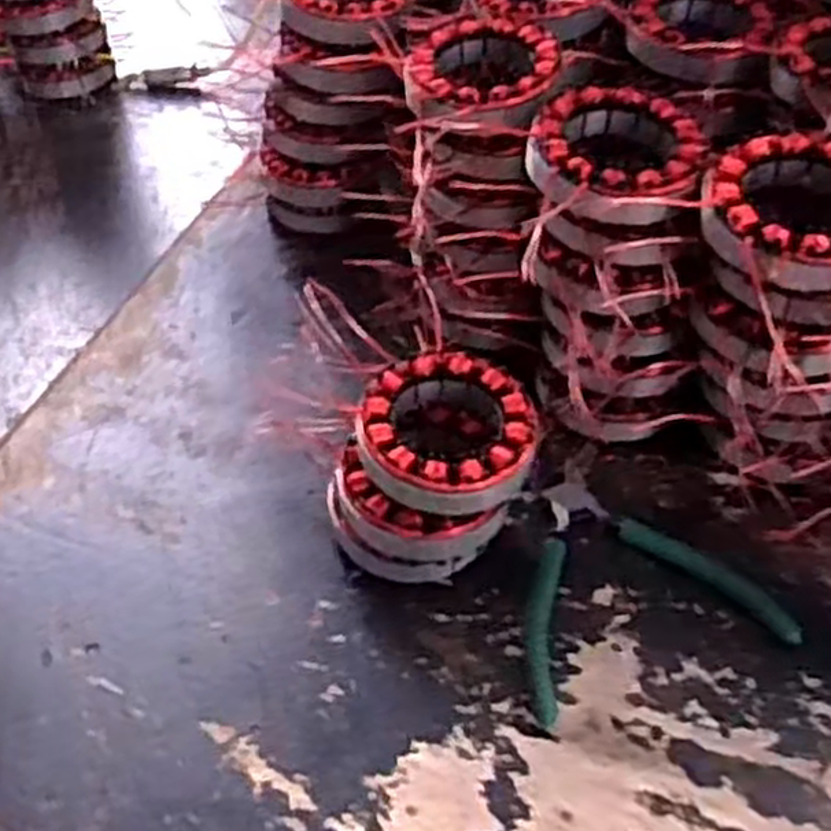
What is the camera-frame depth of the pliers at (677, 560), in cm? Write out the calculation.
Edges: (524, 629), (802, 629)
Real size parallel to the image plane ≈ 14.7 cm
Apparent size = 802 - 524 = 278 px
Focal length ≈ 1010 px
Distance from the camera = focal length * real size / apparent size = 1010 * 14.7 / 278 = 53.4 cm
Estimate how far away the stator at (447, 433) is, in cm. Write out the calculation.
Edges: (353, 433), (540, 433)
Real size parallel to the image plane ≈ 9.4 cm
Apparent size = 540 - 353 = 187 px
Distance from the camera = focal length * real size / apparent size = 1010 * 9.4 / 187 = 50.8 cm
